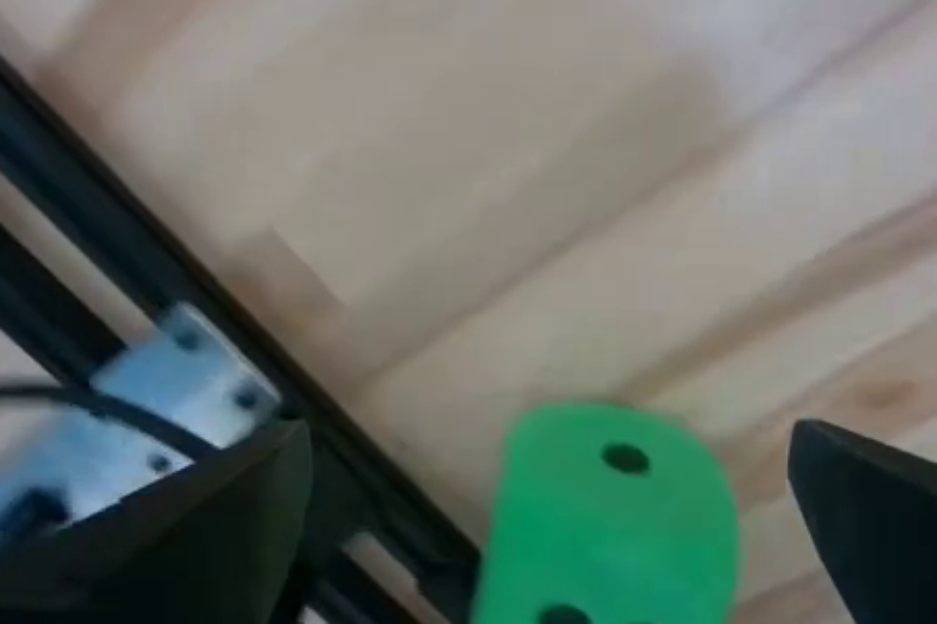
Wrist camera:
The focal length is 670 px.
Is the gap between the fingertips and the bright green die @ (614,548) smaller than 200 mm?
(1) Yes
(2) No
(1)
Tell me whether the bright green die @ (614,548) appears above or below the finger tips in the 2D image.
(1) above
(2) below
(2)
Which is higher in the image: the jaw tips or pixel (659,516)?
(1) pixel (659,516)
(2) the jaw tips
(2)
